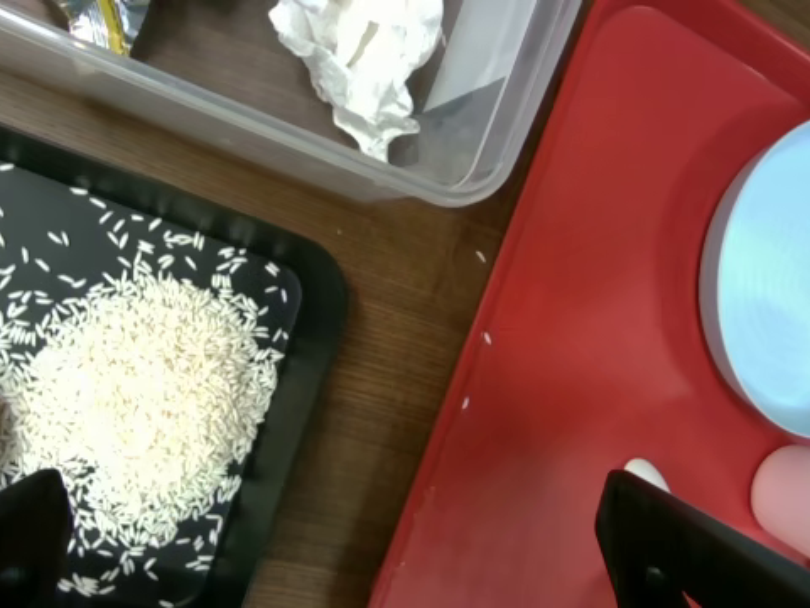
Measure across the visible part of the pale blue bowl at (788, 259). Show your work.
True size ~ 16.7 cm
Edges: (788, 135), (788, 429)
Size in the image = 429 - 135 = 294 px
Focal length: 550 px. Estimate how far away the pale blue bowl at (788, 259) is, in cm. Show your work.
Distance = focal length * true size / size in the image = 550 * 16.7 / 294 = 31.2 cm
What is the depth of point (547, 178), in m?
0.28
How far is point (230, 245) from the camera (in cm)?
24.0
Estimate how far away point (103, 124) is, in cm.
22.6
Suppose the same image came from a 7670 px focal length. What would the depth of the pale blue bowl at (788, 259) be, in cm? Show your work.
Distance = focal length * true size / size in the image = 7670 * 16.7 / 294 = 435.7 cm
